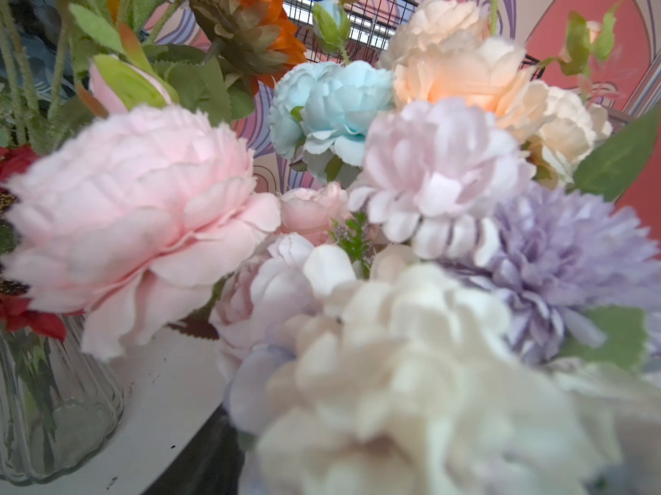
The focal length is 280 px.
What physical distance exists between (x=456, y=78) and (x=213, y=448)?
11.7 centimetres

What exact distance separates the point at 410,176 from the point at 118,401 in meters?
0.416

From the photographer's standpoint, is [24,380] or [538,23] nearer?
[24,380]

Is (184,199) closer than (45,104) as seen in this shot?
Yes

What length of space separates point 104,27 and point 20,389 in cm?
28.2

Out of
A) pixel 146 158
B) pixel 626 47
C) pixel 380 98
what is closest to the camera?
pixel 146 158

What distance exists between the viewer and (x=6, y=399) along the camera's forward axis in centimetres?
23.4

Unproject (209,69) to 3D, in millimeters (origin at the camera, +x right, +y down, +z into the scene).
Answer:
(-69, -95, 156)

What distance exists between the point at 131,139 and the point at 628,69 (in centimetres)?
84.4

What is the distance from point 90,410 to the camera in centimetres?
28.7

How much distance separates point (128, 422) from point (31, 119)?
32.4 cm

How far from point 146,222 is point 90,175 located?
0.56 inches

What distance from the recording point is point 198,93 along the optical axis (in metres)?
0.169

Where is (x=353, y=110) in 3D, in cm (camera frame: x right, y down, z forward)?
(0.9, -4.8, 10.3)

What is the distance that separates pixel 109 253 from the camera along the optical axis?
5.5cm

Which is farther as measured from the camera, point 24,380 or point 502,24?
point 502,24

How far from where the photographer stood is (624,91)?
21.83 inches

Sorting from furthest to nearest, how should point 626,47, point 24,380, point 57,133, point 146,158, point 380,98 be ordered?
1. point 626,47
2. point 24,380
3. point 57,133
4. point 380,98
5. point 146,158

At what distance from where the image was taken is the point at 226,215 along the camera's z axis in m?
0.068

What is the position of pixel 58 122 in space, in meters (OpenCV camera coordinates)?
(-0.149, -0.064, 0.152)

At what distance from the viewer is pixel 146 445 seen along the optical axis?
31.6 centimetres

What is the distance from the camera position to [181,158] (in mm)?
65

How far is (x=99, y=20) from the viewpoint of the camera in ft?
0.391
